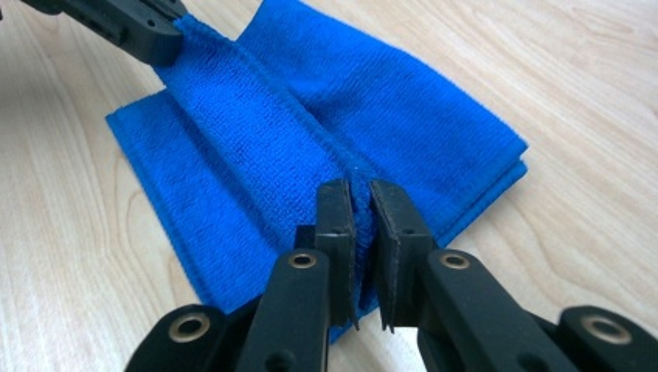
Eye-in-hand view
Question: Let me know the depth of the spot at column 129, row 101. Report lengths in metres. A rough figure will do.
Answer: 0.20 metres

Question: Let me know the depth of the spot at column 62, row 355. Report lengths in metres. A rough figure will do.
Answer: 0.13 metres

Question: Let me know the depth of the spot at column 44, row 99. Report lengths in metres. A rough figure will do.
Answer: 0.20 metres

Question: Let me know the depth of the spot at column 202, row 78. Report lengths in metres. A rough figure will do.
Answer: 0.13 metres

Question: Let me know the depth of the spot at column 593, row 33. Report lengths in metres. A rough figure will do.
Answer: 0.20 metres

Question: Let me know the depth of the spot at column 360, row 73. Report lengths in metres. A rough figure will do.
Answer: 0.15 metres

